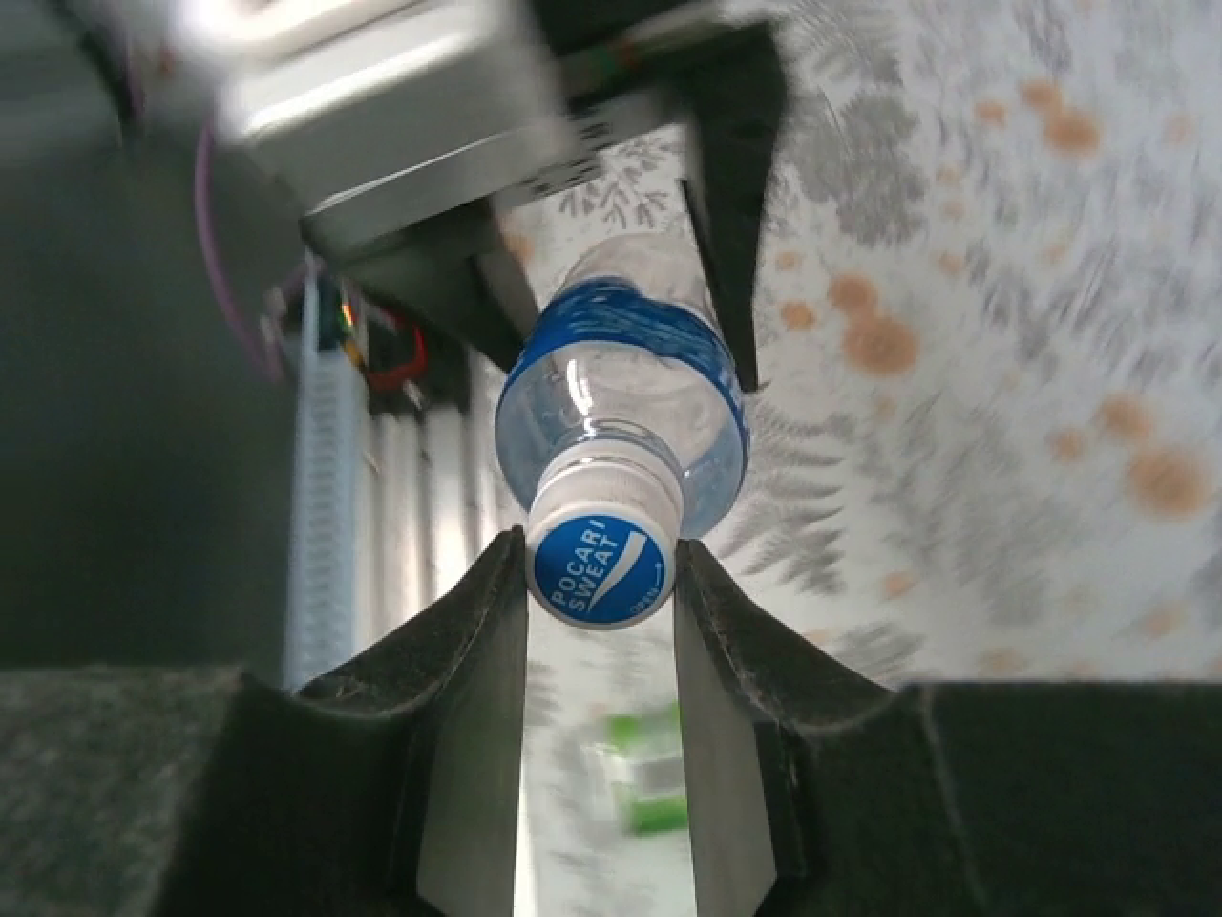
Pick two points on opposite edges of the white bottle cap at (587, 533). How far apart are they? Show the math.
Actual span ≈ 2.8 cm
Opposite edges: (527, 533), (678, 533)
Apparent span = 678 − 527 = 151 px
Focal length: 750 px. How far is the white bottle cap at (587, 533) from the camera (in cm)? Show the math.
Depth = focal length × actual span / apparent span = 750 × 2.8 / 151 = 13.9 cm
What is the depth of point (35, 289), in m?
0.594
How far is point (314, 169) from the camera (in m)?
0.102
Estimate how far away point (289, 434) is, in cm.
50.6
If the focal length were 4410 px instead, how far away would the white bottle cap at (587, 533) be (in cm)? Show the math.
Depth = focal length × actual span / apparent span = 4410 × 2.8 / 151 = 81.8 cm
